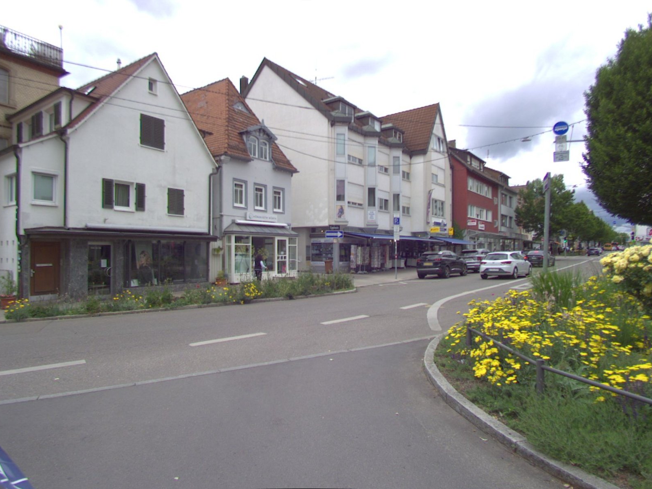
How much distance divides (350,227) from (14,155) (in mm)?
19907

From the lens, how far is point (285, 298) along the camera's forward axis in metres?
15.0

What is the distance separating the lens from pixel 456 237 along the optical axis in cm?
4220

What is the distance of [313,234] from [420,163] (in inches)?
533

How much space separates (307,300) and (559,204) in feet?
157

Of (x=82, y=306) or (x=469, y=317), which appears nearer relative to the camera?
(x=469, y=317)

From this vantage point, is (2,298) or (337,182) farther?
(337,182)

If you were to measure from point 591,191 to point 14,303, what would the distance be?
1806 centimetres

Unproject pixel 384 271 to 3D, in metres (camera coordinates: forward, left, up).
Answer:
(30.65, -4.41, -1.94)

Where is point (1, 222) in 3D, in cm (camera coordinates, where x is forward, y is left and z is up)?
(1462, 1209, 81)

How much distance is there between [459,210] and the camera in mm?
42247

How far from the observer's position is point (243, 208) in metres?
21.7

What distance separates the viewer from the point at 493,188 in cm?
5127

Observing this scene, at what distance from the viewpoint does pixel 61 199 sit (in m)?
14.7

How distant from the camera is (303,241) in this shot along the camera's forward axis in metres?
28.3

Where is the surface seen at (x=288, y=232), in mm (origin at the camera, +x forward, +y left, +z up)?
(24195, 2215, 723)

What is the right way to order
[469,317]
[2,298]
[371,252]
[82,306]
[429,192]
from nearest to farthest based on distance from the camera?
1. [469,317]
2. [82,306]
3. [2,298]
4. [371,252]
5. [429,192]

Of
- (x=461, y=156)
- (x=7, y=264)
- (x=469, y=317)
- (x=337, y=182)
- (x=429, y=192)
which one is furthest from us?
(x=461, y=156)

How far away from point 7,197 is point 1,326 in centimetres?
712

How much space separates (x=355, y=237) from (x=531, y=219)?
116ft

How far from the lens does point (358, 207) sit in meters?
29.9

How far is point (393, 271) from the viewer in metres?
30.8

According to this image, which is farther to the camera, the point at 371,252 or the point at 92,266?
the point at 371,252
